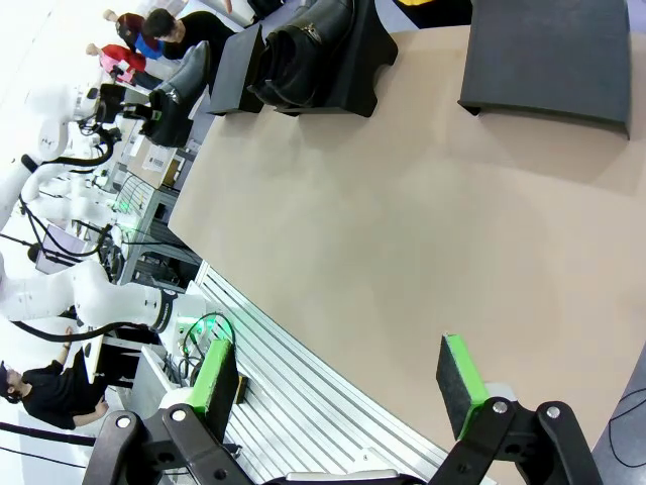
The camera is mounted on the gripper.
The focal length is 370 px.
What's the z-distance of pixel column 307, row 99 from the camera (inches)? 23.3
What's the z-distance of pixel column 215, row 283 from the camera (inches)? 41.9
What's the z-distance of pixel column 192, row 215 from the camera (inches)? 39.1
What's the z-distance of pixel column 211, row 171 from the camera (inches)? 39.0
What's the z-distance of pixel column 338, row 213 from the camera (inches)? 23.2
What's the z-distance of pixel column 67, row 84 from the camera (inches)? 23.6
